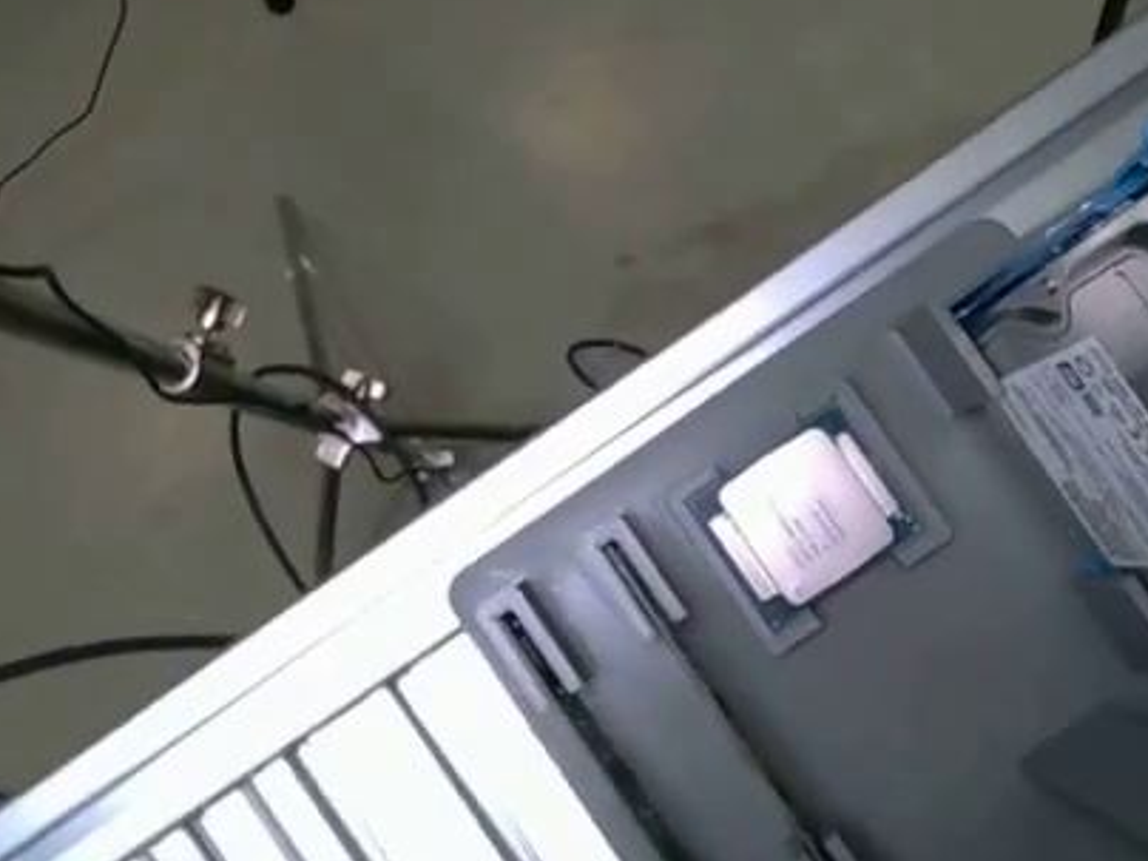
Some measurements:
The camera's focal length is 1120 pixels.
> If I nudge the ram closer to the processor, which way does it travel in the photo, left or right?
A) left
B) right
B
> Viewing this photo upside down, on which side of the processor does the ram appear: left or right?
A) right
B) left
A
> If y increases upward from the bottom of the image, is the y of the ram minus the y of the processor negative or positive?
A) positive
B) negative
B
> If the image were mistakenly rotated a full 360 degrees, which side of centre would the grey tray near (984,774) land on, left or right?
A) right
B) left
A
